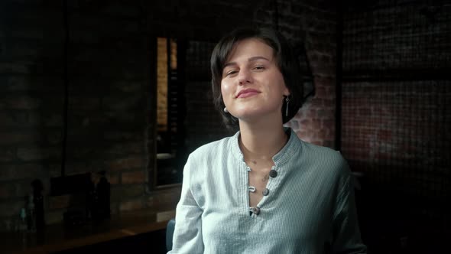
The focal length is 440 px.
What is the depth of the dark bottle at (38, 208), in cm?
251.7
